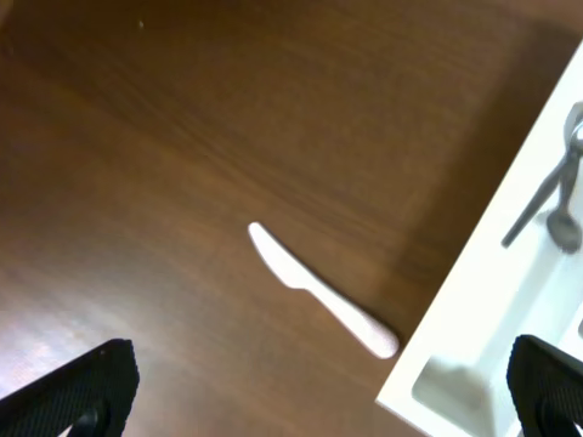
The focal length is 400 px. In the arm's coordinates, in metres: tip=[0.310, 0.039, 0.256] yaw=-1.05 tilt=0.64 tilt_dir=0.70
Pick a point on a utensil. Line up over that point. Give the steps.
Utensil: pixel (295, 277)
Spot straight below the gripper: (363, 306)
Error right in the image ≈ -0.063 m
Error up in the image ≈ 0.026 m
Image right, in the arm's axes = (cos(yaw), sin(yaw)) = (cos(-1.05), sin(-1.05)) = (0.498, -0.867)
Image up, in the arm's axes = (-sin(yaw), cos(yaw)) = (0.867, 0.498)
Move = error right · image right + error up · image up = -0.063 · (0.498, -0.867) + 0.026 · (0.867, 0.498) = (-0.009, 0.068) m
New position = tip + move = (0.310, 0.039) + (-0.009, 0.068) = (0.301, 0.107) m
Distance to move = √((-0.009)² + 0.068²) = 0.069 m
Lined up before moving (within 0.02 m)? 0.069 ≥ 0.02, so no
